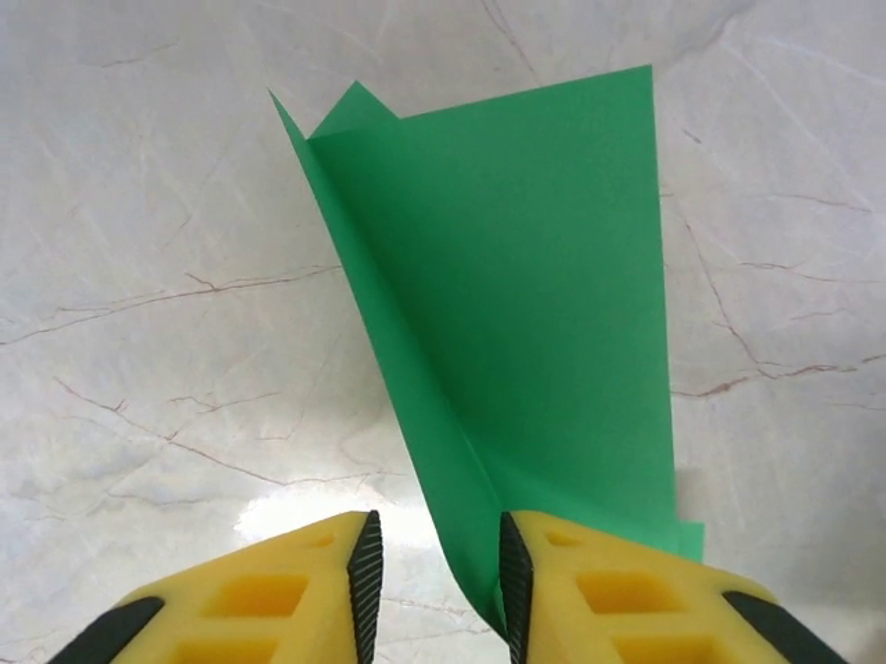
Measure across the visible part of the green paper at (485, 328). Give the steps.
Physical size ≈ 7.1 cm
Endpoints: (381, 368), (661, 262)
Apparent size = sqrt((661 - 381)^2 + (368 - 262)^2) = 299 px
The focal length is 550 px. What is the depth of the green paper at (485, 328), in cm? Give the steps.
Distance from the camera = focal length * physical size / apparent size = 550 * 7.1 / 299 = 13.1 cm
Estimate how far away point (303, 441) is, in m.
0.14
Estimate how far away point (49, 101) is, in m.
0.12
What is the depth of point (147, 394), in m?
0.13
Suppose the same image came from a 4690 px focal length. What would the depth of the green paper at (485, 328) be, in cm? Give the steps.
Distance from the camera = focal length * physical size / apparent size = 4690 * 7.1 / 299 = 111.4 cm
